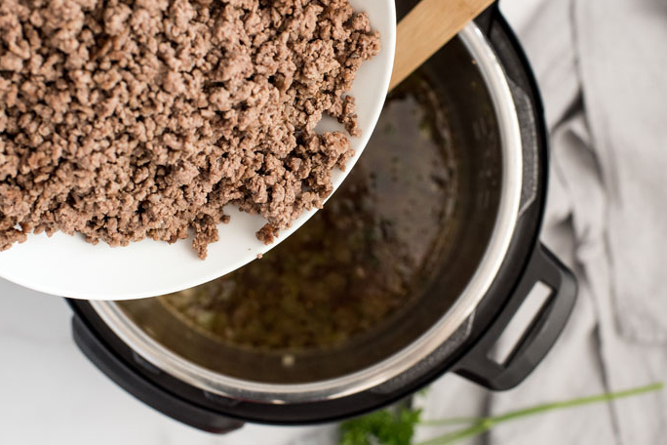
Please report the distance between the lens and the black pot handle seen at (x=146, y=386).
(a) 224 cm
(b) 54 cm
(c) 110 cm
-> b
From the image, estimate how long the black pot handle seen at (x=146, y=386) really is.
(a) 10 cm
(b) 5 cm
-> a
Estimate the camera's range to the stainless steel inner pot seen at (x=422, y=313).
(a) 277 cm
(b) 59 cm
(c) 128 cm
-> b
